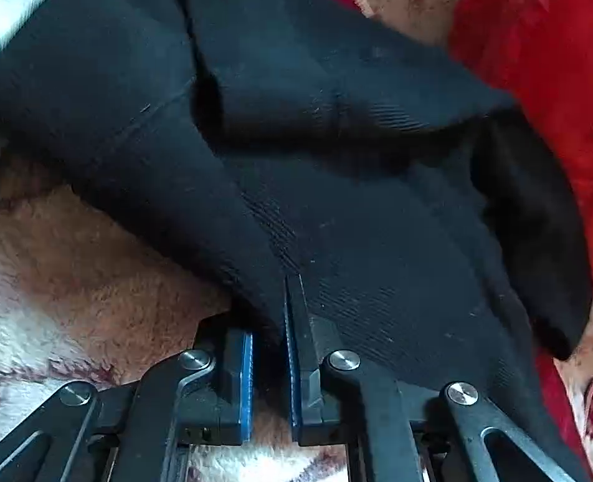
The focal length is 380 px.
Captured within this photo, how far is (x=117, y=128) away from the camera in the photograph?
0.087m

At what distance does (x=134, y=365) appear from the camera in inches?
4.43

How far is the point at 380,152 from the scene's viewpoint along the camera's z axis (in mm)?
169

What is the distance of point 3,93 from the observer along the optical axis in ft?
0.248

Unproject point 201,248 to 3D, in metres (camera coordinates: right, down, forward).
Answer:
(-0.025, 0.002, 0.099)

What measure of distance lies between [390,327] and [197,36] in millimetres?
133

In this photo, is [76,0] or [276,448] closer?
[76,0]

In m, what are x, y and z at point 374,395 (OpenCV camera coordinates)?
(0.015, 0.030, 0.070)

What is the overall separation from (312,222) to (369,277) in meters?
0.033

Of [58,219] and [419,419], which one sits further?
[58,219]

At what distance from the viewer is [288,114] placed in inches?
5.17

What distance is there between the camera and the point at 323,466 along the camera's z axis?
0.143 metres

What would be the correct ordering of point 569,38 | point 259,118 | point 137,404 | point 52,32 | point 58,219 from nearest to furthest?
point 137,404 < point 52,32 < point 58,219 < point 259,118 < point 569,38

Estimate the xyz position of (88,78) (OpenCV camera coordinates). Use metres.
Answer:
(-0.056, -0.043, 0.086)

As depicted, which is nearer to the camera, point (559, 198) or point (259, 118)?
point (259, 118)

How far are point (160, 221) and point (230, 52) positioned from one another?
0.069 metres

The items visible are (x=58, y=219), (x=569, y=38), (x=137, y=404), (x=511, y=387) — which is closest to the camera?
(x=137, y=404)

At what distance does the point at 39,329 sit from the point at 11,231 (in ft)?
0.106

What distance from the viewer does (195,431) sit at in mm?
67

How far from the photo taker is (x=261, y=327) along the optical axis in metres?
0.102

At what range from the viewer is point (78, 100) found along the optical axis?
8.3 cm

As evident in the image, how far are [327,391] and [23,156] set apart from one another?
0.117m

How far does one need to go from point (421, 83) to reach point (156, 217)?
0.478 feet
